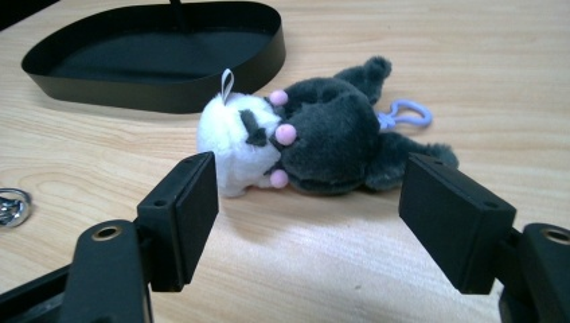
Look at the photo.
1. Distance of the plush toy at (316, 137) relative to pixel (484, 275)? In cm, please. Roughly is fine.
The distance is about 9 centimeters.
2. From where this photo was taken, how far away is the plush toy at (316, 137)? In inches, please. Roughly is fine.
Estimated at 6 inches.
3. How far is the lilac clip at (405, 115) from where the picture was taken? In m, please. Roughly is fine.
It's roughly 0.20 meters from the lens.
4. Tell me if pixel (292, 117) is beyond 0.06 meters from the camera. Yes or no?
yes
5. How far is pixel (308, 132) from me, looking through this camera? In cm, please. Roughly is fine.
Around 14 centimeters.
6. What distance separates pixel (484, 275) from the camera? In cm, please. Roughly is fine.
Estimated at 7 centimeters.
